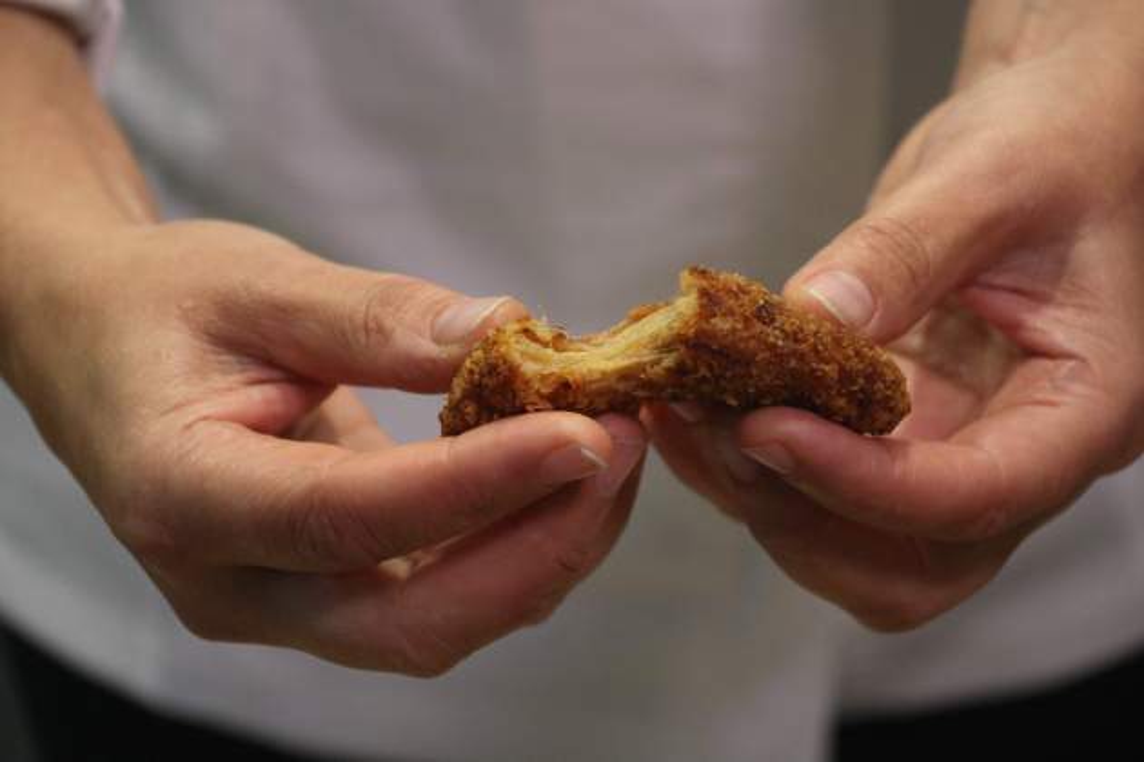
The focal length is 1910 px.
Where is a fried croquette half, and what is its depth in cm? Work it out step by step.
Location: (685, 361)
Edges: (460, 369), (888, 358)
Size in pixels = sqrt((888 - 460)^2 + (369 - 358)^2) = 428 px
Real size ≈ 8.5 cm
Depth = focal length * real size / size in pixels = 1910 * 8.5 / 428 = 37.9 cm
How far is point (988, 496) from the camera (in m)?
0.397
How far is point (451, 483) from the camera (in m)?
0.362
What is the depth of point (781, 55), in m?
0.495
